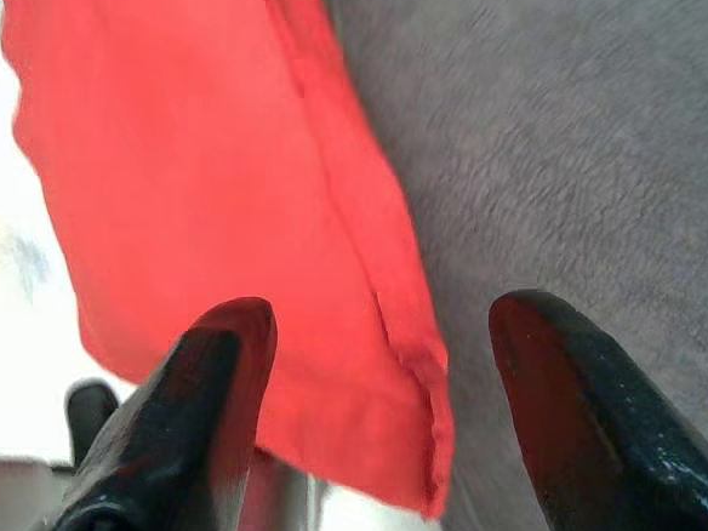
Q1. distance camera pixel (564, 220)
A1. 0.185 meters.

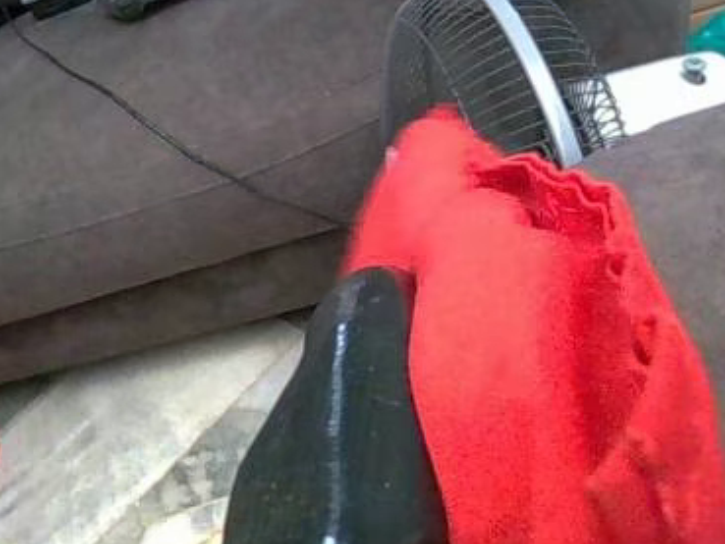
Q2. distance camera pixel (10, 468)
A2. 1.084 meters.

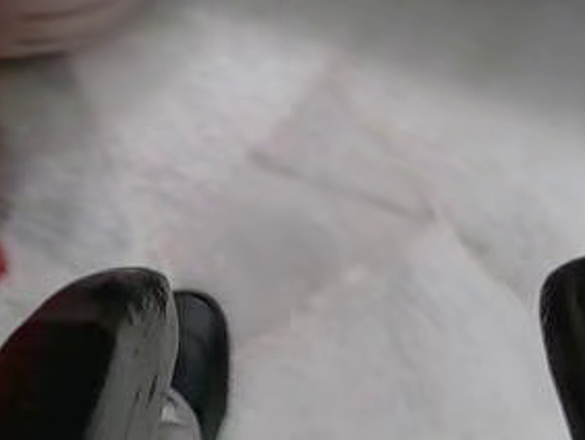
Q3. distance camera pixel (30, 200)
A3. 0.618 meters.

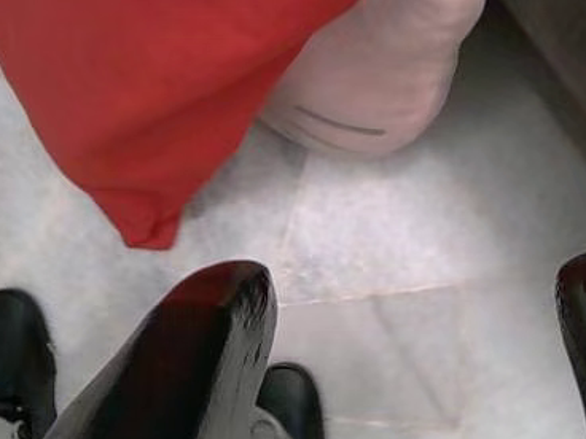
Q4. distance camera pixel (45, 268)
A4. 0.676 meters.

